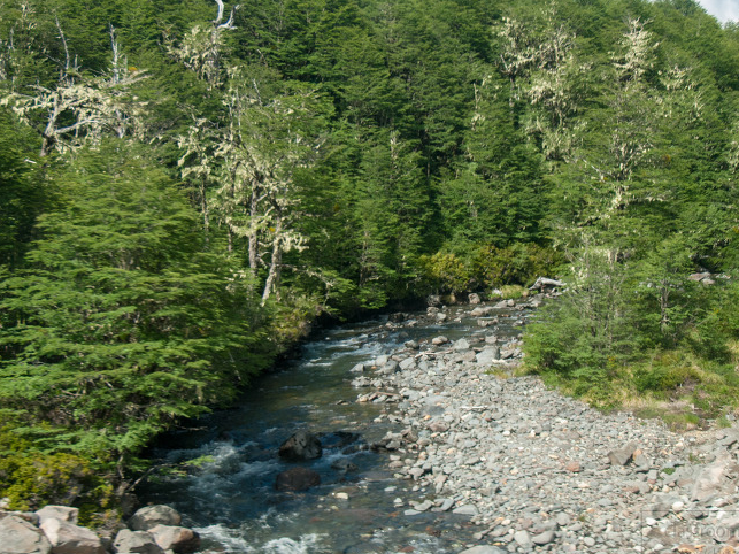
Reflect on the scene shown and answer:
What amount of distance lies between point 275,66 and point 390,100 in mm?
12440

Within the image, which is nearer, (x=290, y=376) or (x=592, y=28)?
(x=290, y=376)

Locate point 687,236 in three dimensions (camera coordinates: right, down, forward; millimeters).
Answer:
(13585, -1743, 25127)

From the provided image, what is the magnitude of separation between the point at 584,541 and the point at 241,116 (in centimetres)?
2349

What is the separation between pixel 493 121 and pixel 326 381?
35.6 metres

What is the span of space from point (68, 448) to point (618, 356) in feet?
48.8

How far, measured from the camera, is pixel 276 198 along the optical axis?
95.1 ft

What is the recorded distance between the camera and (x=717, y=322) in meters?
20.4

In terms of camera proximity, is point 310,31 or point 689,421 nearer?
point 689,421

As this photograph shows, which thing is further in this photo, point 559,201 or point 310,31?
point 310,31

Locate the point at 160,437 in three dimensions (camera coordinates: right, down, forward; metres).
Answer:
(-5.74, 4.44, 17.69)

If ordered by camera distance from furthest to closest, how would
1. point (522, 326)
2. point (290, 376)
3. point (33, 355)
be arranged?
1. point (522, 326)
2. point (290, 376)
3. point (33, 355)

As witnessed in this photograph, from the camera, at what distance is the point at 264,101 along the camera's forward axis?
33.7 metres

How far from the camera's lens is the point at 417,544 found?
39.0 feet

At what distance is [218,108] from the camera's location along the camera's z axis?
46.6m

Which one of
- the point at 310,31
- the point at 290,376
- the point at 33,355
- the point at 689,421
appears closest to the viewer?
the point at 33,355

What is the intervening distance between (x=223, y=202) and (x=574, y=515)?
2313 cm

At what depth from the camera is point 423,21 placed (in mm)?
71695

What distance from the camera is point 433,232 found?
159ft

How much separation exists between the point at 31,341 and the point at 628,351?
16.4 meters

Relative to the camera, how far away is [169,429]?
18.3m

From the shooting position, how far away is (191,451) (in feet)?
55.8

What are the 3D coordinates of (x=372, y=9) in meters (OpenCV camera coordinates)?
(0.53, -32.91, 76.02)
